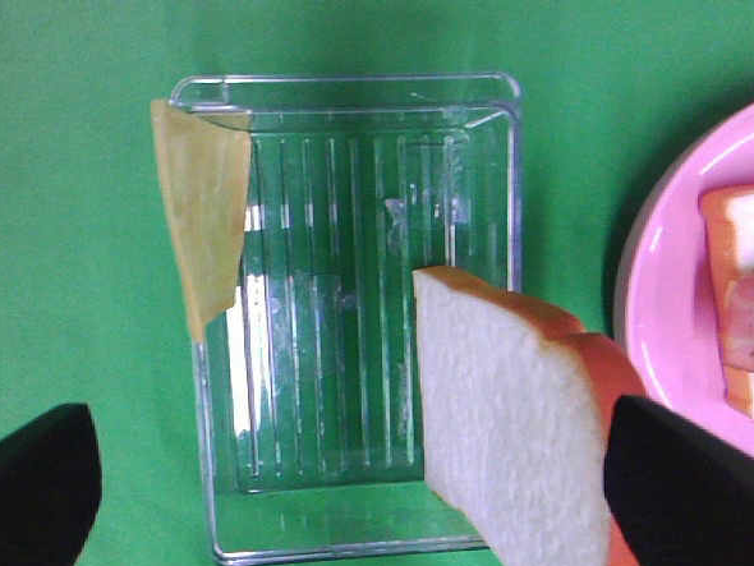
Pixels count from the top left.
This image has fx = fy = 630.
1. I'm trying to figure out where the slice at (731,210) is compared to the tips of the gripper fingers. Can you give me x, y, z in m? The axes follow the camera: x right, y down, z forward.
(0.171, -0.063, 0.167)
